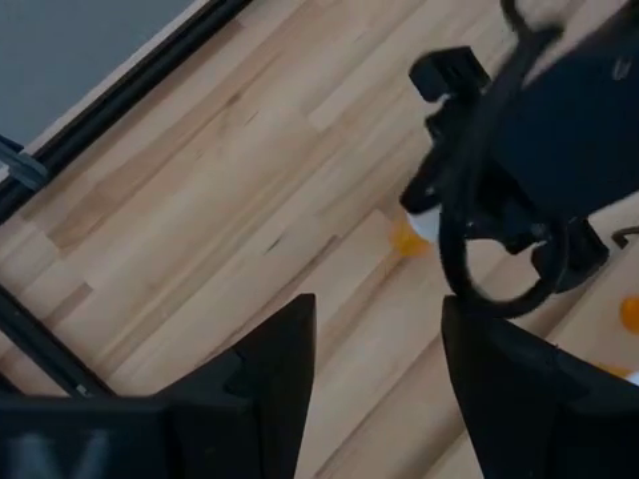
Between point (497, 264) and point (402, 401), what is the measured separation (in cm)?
17.4

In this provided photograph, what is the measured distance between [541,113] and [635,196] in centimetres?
41.9

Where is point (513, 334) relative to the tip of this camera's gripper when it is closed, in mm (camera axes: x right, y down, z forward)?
(20, -2, -29)

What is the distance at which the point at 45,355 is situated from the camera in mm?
403

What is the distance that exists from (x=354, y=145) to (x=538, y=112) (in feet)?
1.029

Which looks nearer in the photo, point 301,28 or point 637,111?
point 637,111

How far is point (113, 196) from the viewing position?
439 mm

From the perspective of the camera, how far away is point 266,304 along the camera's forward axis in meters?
0.434

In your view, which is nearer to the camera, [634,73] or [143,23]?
[634,73]

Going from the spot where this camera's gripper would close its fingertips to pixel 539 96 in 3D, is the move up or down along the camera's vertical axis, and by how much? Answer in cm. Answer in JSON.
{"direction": "up", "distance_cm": 7.1}

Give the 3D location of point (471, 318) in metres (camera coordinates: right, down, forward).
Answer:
(0.032, 0.016, 0.087)

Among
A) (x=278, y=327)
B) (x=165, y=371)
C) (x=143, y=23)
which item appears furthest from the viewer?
(x=143, y=23)

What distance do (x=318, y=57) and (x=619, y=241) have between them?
0.387m

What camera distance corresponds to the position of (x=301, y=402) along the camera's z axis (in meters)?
0.086

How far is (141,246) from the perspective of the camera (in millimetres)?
435

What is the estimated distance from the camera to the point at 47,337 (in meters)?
0.409

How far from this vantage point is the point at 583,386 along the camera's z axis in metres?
0.060

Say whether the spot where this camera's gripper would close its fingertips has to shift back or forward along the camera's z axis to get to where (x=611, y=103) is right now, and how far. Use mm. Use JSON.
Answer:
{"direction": "forward", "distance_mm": 30}

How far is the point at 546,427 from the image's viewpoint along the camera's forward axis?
0.061 metres

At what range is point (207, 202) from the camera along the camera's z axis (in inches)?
17.44

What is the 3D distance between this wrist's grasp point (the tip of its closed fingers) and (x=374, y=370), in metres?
0.343

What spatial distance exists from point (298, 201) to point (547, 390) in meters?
0.396

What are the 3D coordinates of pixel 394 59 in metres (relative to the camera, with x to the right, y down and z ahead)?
(0.083, -0.199, 0.471)

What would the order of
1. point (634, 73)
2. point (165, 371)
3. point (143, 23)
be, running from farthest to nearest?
point (143, 23)
point (165, 371)
point (634, 73)

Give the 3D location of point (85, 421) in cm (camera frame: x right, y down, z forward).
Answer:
(-1.9, 1.4, 3.5)

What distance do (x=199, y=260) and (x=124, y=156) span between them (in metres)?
0.129

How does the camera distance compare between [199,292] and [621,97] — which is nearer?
[621,97]
